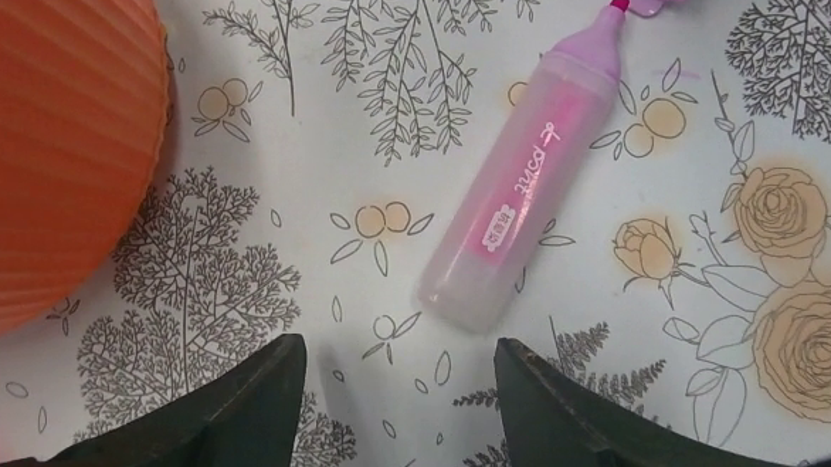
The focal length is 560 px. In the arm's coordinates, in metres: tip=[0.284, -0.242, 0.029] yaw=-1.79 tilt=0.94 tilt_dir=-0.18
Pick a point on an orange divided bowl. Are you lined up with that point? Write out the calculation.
Orange divided bowl: at (64, 56)
Where the gripper would land if lowered vertically: (402, 346)
Error right in the picture ≈ -0.062 m
Error up in the picture ≈ 0.059 m
Picture right, in the arm's axes = (cos(yaw), sin(yaw)) = (cos(-1.79), sin(-1.79)) = (-0.217, -0.976)
Picture up, in the arm's axes = (-sin(yaw), cos(yaw)) = (0.976, -0.217)
Move = error right * picture right + error up * picture up = -0.062 * (-0.217, -0.976) + 0.059 * (0.976, -0.217) = (0.071, 0.048) m
Target = tip + move = (0.284, -0.242) + (0.071, 0.048) = (0.355, -0.194) m
Length of the move = sqrt(0.071^2 + 0.048^2) = 0.086 m
Lined up (within 0.02 m)? 0.086 >= 0.02, so no
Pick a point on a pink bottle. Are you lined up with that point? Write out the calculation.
Pink bottle: at (489, 242)
Where the gripper would land if lowered vertically: (402, 346)
Error right in the picture ≈ 0.024 m
Error up in the picture ≈ 0.030 m
Picture right, in the arm's axes = (cos(yaw), sin(yaw)) = (cos(-1.79), sin(-1.79)) = (-0.217, -0.976)
Picture up, in the arm's axes = (-sin(yaw), cos(yaw)) = (0.976, -0.217)
Move = error right * picture right + error up * picture up = 0.024 * (-0.217, -0.976) + 0.030 * (0.976, -0.217) = (0.024, -0.030) m
Target = tip + move = (0.284, -0.242) + (0.024, -0.030) = (0.308, -0.272) m
Length of the move = sqrt(0.024^2 + (-0.030)^2) = 0.038 m
Lined up (within 0.02 m)? 0.038 >= 0.02, so no
